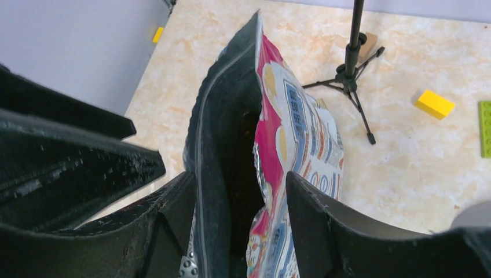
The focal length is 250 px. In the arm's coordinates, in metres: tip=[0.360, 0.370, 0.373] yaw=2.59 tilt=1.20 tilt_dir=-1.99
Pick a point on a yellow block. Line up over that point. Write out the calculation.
Yellow block: pixel (434, 104)
Where the gripper would land: (298, 206)
Gap right in the image ≈ 0.242 m
Gap up in the image ≈ 0.163 m
Image right, in the arm's axes = (cos(yaw), sin(yaw)) = (cos(2.59), sin(2.59)) = (-0.852, 0.524)
Image up, in the arm's axes = (-sin(yaw), cos(yaw)) = (-0.524, -0.852)
Move = gap right × image right + gap up × image up = 0.242 × (-0.852, 0.524) + 0.163 × (-0.524, -0.852) = (-0.292, -0.012) m
Goal = tip + move = (0.360, 0.370) + (-0.292, -0.012) = (0.068, 0.358) m
Length of the move = √((-0.292)² + (-0.012)²) = 0.292 m
Lined up before moving (within 0.02 m)? 0.292 ≥ 0.02, so no
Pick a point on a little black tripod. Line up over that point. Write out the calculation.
Little black tripod: pixel (353, 54)
Where the gripper would land: (298, 206)
Gap right in the image ≈ 0.105 m
Gap up in the image ≈ 0.202 m
Image right, in the arm's axes = (cos(yaw), sin(yaw)) = (cos(2.59), sin(2.59)) = (-0.852, 0.524)
Image up, in the arm's axes = (-sin(yaw), cos(yaw)) = (-0.524, -0.852)
Move = gap right × image right + gap up × image up = 0.105 × (-0.852, 0.524) + 0.202 × (-0.524, -0.852) = (-0.195, -0.117) m
Goal = tip + move = (0.360, 0.370) + (-0.195, -0.117) = (0.165, 0.253) m
Length of the move = √((-0.195)² + (-0.117)²) = 0.227 m
Lined up before moving (within 0.02 m)? 0.227 ≥ 0.02, so no
